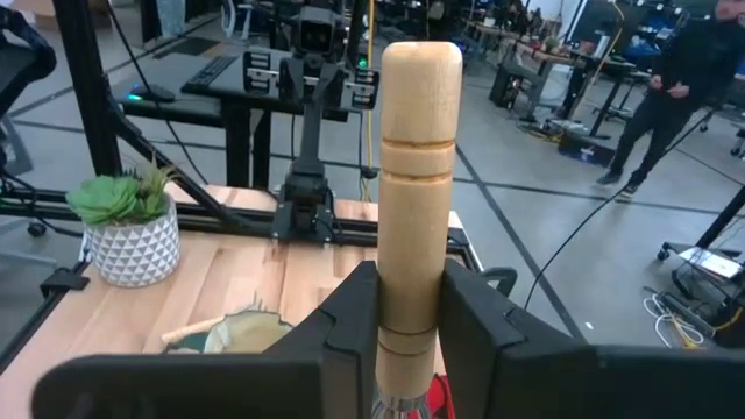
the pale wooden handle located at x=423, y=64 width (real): 0.016 m
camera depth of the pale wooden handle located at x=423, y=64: 0.075 m
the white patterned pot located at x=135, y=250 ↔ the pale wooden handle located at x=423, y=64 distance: 0.639 m
